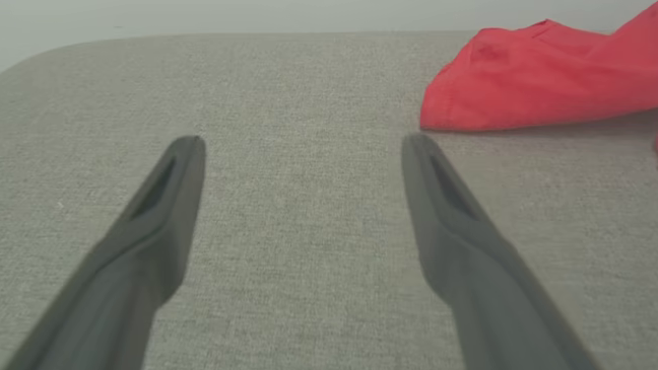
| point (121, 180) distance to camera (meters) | 0.292 |
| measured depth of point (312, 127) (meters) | 0.319 |
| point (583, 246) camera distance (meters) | 0.233 |
